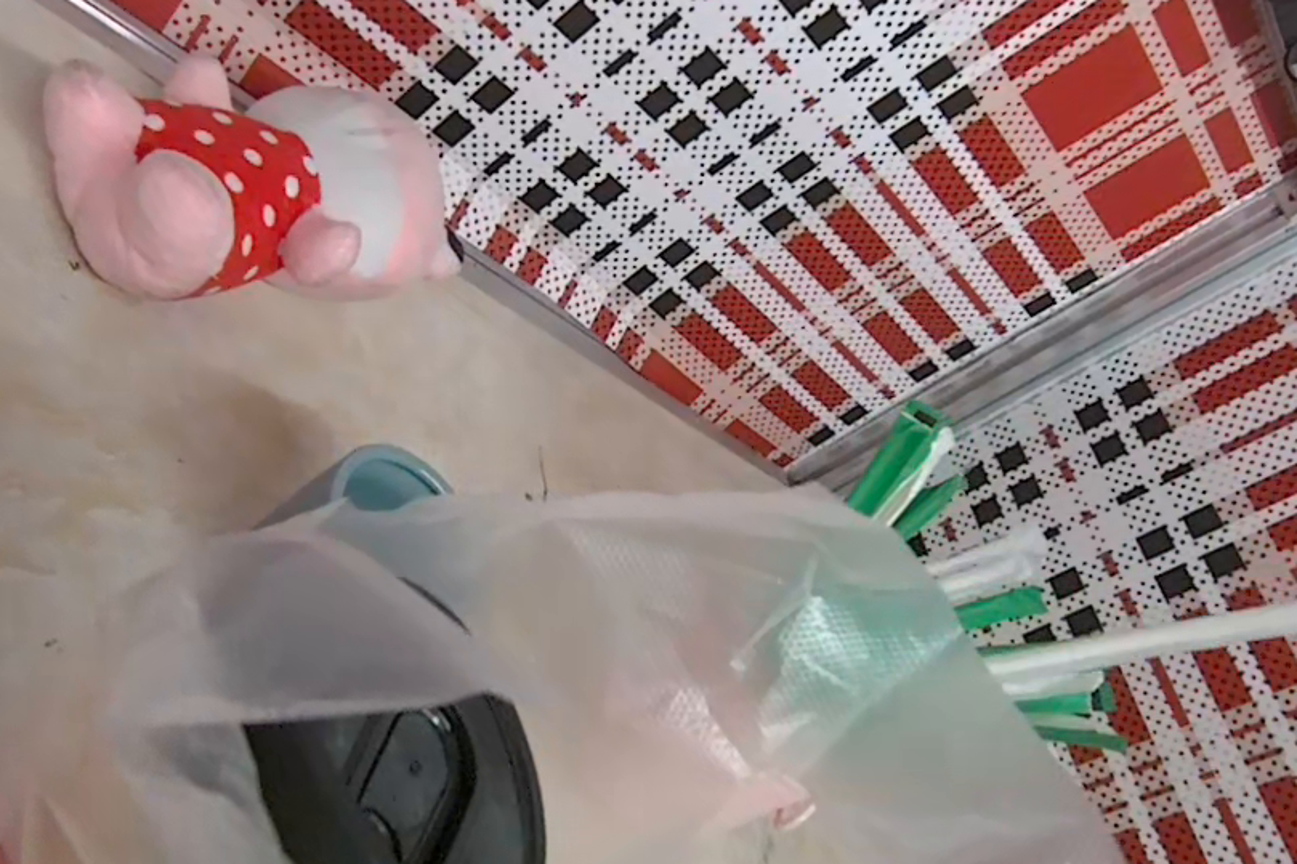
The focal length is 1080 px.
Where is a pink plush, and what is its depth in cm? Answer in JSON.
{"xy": [300, 191], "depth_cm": 45.1}
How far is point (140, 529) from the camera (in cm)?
39.4
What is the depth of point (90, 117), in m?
0.401
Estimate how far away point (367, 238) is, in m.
0.469
